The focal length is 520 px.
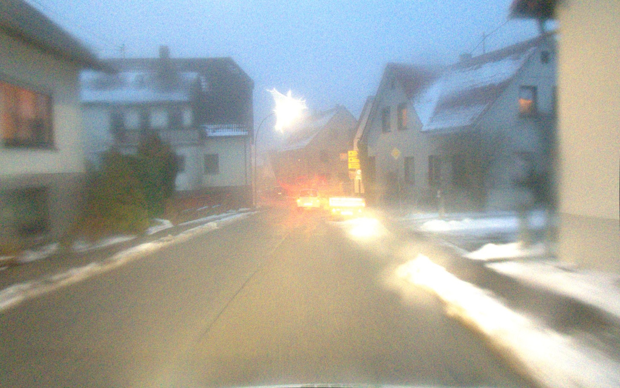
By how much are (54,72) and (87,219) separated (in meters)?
4.13

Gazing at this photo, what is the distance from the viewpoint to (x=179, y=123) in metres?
34.7

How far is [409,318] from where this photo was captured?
6255mm

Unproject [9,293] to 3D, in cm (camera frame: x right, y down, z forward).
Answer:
(-407, 130, 695)

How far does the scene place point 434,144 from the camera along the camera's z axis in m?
27.4

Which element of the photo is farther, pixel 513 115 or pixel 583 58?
pixel 513 115

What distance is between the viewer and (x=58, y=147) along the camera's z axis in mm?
13784

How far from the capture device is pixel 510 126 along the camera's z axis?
24.5 m

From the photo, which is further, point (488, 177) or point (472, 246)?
point (488, 177)

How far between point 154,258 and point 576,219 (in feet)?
27.3

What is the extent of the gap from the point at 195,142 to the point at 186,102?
371 centimetres

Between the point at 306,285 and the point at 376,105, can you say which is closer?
the point at 306,285

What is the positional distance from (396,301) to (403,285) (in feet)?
3.86

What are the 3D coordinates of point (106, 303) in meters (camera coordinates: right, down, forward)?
(-2.78, 1.43, 6.95)

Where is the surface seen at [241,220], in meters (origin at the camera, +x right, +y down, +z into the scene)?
(-3.44, 1.32, 24.42)

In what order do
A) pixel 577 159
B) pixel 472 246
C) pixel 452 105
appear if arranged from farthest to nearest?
pixel 452 105 → pixel 472 246 → pixel 577 159

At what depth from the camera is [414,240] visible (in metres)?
14.7

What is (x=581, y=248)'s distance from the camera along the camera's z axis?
8947 mm

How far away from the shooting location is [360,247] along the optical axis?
44.0ft

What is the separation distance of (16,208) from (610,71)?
1233cm

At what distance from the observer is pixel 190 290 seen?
25.5 ft

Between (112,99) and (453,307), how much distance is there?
31.9m

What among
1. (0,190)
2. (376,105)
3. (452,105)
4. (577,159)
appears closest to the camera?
(577,159)
